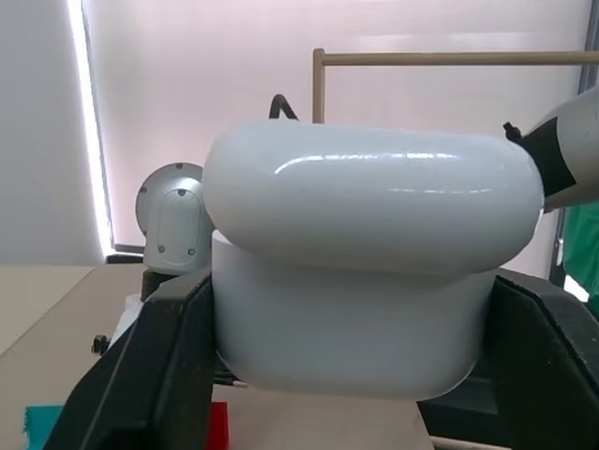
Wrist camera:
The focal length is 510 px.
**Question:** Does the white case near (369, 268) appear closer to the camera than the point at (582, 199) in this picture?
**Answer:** Yes.

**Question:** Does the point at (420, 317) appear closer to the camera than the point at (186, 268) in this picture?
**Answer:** Yes.

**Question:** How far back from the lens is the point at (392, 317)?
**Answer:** It's roughly 8.7cm from the lens.

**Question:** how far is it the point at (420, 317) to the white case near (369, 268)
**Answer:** My estimate is 1.5cm.

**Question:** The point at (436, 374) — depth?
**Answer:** Estimated at 8.9cm.

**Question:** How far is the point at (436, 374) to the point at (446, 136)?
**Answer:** Around 4.1cm, point to point.

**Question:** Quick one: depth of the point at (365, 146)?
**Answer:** I'd estimate 7.6cm.

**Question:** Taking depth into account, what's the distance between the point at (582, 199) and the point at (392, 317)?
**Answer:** They're about 29.7cm apart.

